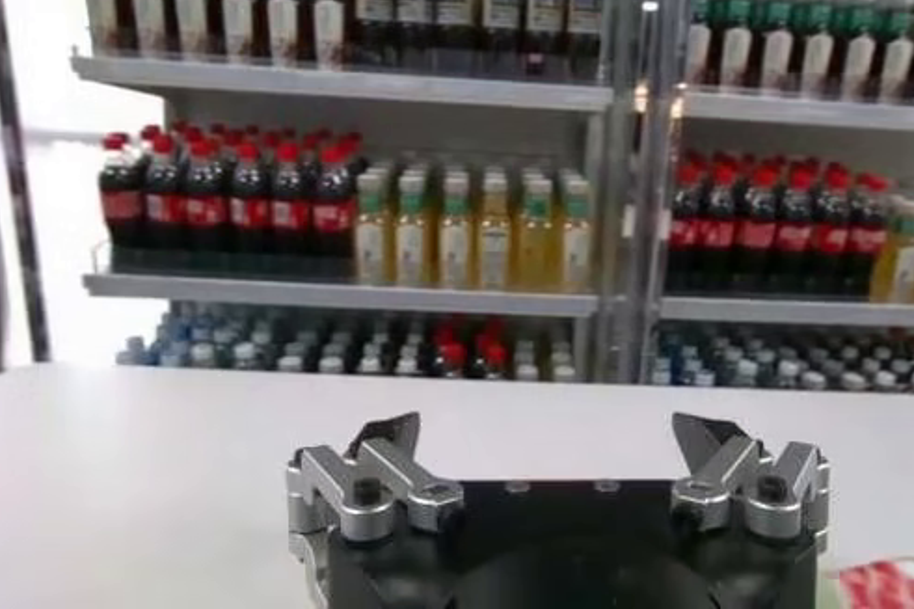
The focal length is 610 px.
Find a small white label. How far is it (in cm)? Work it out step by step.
Position in the image: (907, 269)
Endpoints: (900, 301), (911, 247)
Apparent span = √((911 - 900)² + (301 - 247)²) = 55 px
Real span ≈ 10.6 cm
Distance from the camera = focal length · real span / apparent span = 610 · 10.6 / 55 = 117.6 cm
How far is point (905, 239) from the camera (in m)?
1.131
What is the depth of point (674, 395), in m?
0.572
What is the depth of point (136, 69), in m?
0.993
